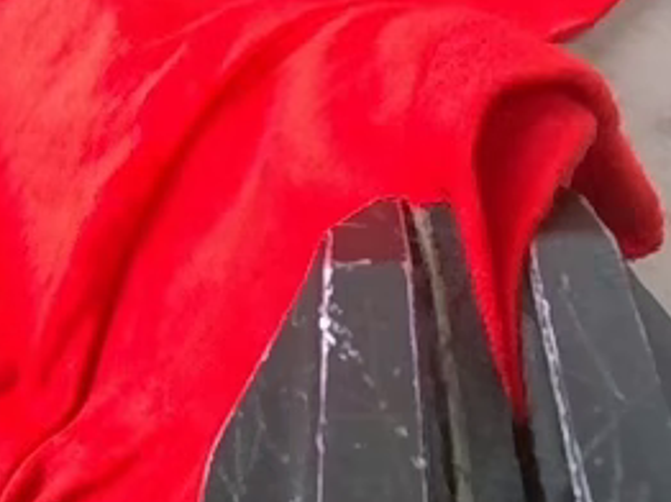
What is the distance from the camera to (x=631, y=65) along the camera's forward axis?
201mm

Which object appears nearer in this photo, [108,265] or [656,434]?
[656,434]

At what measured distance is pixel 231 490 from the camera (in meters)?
0.06

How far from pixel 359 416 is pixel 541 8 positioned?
5.88 inches

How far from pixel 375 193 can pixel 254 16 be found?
0.268ft

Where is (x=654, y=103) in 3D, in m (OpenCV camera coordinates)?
(0.063, -0.029, 0.195)

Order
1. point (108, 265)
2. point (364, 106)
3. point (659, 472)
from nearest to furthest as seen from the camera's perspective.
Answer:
point (659, 472)
point (364, 106)
point (108, 265)

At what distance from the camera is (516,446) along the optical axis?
6.5 centimetres

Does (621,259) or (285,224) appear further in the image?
(285,224)

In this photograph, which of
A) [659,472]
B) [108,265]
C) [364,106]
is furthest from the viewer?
[108,265]

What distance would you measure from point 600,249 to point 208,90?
0.294 ft

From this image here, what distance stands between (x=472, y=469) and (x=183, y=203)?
0.295 feet

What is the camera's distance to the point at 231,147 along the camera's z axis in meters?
0.14

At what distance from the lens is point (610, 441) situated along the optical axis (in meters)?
0.06

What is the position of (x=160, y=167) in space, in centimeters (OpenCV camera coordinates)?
(-2.5, -1.2, 14.7)

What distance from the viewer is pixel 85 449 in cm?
13.3

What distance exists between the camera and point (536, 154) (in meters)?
0.09

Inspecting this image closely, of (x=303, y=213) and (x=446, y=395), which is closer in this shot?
(x=446, y=395)

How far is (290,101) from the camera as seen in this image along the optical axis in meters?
0.12

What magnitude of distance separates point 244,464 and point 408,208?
26mm

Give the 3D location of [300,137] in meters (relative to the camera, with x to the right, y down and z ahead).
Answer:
(-0.004, -0.013, 0.111)

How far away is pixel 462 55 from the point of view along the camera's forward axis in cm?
9.6
